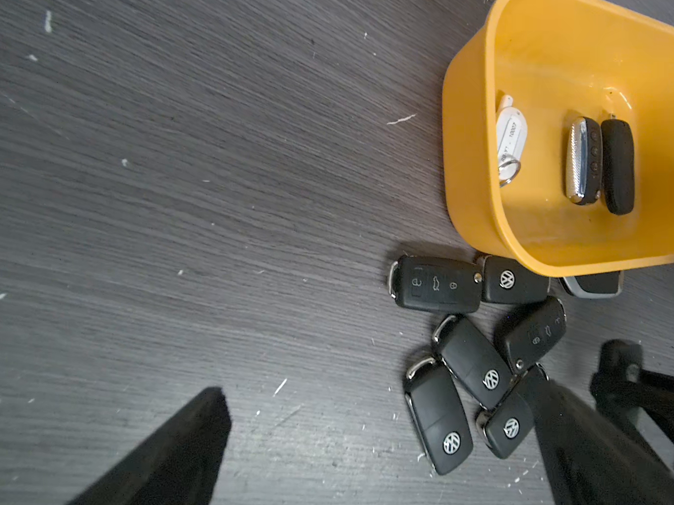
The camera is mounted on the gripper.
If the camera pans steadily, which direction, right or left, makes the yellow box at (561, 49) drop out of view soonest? left
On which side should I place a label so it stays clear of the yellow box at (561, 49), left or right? left
